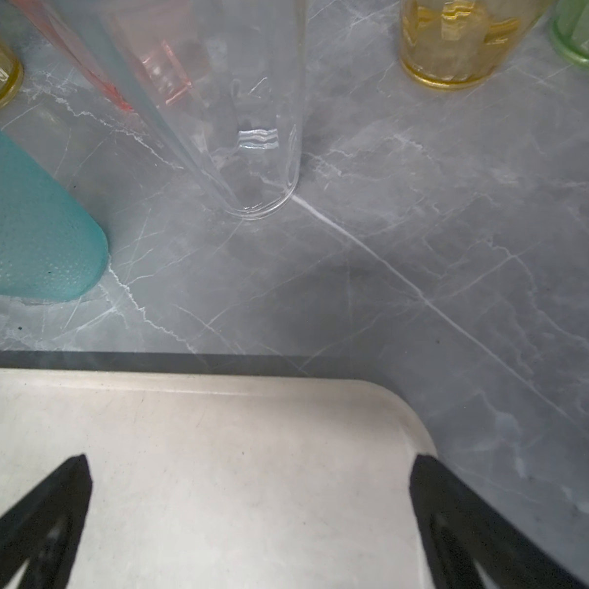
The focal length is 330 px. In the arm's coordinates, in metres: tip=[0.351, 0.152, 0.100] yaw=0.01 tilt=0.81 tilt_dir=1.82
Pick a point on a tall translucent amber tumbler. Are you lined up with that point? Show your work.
Tall translucent amber tumbler: pixel (460, 38)
Going straight down, the gripper lands at: (283, 439)
Offset right in the picture ≈ 0.105 m
Offset up in the picture ≈ 0.187 m
Picture right, in the arm's axes = (cos(yaw), sin(yaw)) = (cos(0.01), sin(0.01)) = (1.000, 0.010)
Picture up, in the arm's axes = (-sin(yaw), cos(yaw)) = (-0.010, 1.000)
Move = offset right × picture right + offset up × picture up = 0.105 × (1.000, 0.010) + 0.187 × (-0.010, 1.000) = (0.103, 0.188) m
Target = tip + move = (0.351, 0.152) + (0.103, 0.188) = (0.454, 0.340) m
Distance to move = √(0.103² + 0.188²) = 0.214 m
Lined up (within 0.02 m)? 0.214 ≥ 0.02, so no
